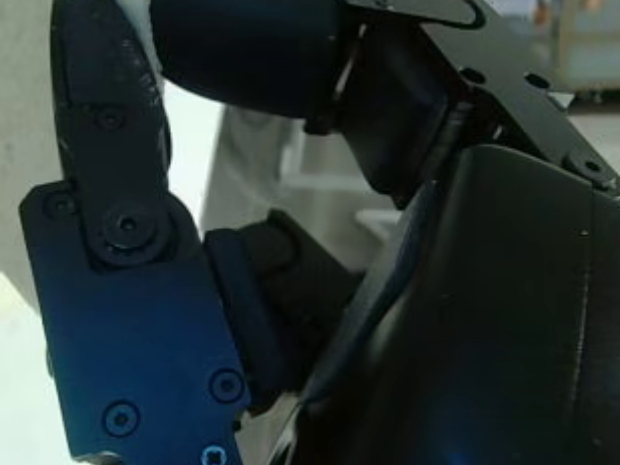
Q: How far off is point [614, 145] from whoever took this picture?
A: 482.3 centimetres
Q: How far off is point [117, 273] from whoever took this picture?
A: 7.5 centimetres
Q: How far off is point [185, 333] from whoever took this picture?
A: 7.3 centimetres
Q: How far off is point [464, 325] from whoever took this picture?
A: 6.0 centimetres
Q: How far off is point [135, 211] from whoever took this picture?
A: 7.7 centimetres
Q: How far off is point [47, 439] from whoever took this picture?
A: 46.9 centimetres
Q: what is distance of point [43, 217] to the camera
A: 7.7 centimetres
